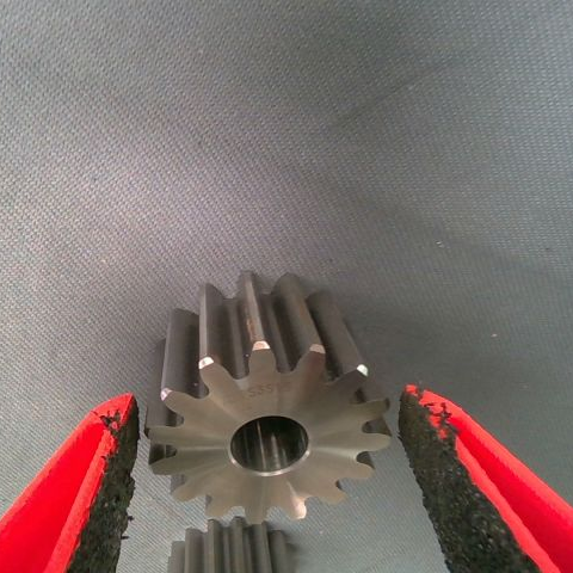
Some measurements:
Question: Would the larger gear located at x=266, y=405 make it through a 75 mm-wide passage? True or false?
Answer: True.

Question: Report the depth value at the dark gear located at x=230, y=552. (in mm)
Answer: 136 mm.

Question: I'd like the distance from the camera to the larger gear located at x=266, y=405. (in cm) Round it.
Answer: 8 cm.

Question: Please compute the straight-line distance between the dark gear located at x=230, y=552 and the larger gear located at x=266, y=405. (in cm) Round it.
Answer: 8 cm.

